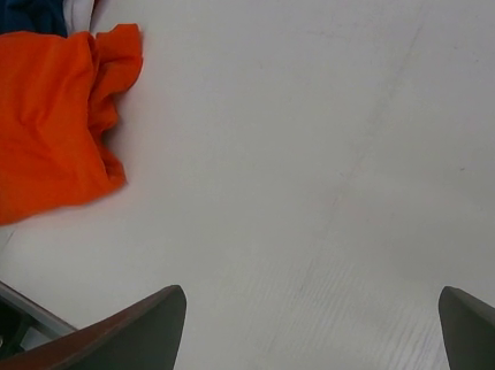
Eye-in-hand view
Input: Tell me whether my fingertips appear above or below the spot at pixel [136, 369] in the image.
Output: The fingertips appear above the spot at pixel [136, 369] in the image.
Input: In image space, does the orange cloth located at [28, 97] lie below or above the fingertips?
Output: In the frame, the orange cloth located at [28, 97] is above the fingertips.
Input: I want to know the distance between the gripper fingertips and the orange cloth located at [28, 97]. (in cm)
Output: 44 centimeters, roughly.
